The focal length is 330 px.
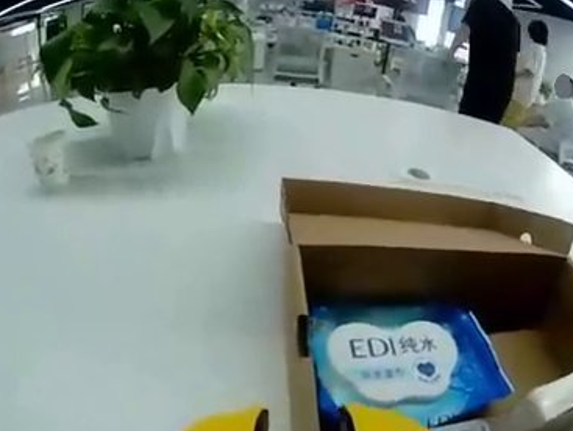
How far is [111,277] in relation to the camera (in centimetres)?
30.7

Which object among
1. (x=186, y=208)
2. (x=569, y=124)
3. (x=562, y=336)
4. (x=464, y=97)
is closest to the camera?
(x=562, y=336)

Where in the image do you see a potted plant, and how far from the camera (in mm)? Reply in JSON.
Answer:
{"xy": [131, 44], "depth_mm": 369}

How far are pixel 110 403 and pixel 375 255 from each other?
0.238 m

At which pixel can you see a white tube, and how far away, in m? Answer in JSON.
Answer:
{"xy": [561, 392], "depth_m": 0.151}

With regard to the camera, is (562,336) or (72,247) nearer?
(562,336)

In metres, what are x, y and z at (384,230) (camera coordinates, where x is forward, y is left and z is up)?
(0.334, -0.103, -0.014)

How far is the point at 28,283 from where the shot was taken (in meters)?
0.285

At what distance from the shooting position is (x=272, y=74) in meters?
2.968

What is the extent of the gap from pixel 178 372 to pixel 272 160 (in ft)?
1.275

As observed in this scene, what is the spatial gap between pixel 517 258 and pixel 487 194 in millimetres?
340

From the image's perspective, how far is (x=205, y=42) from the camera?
0.456 metres

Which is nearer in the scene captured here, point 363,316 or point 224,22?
point 363,316

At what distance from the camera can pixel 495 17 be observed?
1478 millimetres

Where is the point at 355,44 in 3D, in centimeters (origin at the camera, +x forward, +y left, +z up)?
(284.9, -63.0, 168.1)

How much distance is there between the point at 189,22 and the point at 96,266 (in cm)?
32.5

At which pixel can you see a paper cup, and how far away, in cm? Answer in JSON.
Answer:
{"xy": [46, 158], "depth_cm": 41.4}

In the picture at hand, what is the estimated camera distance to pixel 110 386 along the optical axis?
0.686 feet

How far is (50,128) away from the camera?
70.7 centimetres

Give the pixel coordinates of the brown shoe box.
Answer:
(311, 358)

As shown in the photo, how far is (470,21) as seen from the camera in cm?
159.4
